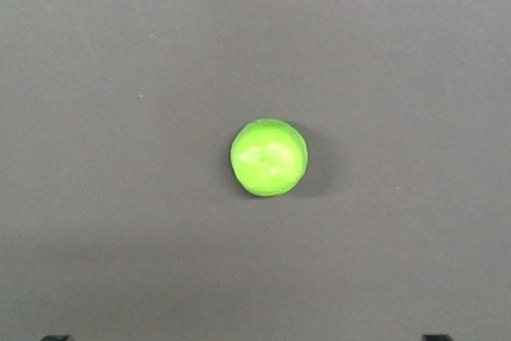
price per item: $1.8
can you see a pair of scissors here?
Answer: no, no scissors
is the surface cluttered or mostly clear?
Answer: it's mostly clear.
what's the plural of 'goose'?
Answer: geese
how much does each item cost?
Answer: each one costs $1.8.
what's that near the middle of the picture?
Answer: it's a small, round, shiny bright green thing.
What's the grasp width for the object at <267, 156> in millimeters? Roughly is fine. Leave out the unit.
Answer: 78
